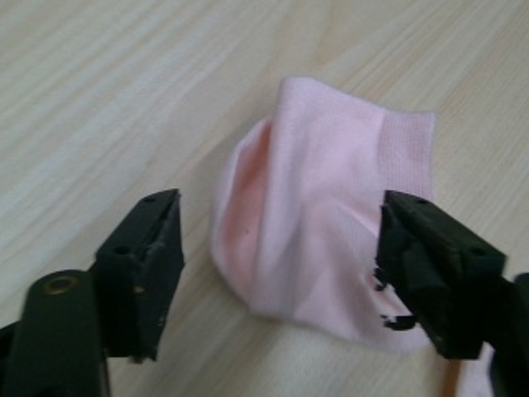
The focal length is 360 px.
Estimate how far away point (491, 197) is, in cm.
16.0
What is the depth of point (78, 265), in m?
0.126
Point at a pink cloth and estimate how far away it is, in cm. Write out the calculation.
Pixel: (338, 149)
Edges: (306, 322), (369, 103)
Size in pixels = √((369 − 306)² + (322 − 103)²) = 228 px
Real size ≈ 8.3 cm
Distance from the camera = focal length × real size ÷ size in pixels = 360 × 8.3 ÷ 228 = 13.1 cm
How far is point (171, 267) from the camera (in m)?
0.089
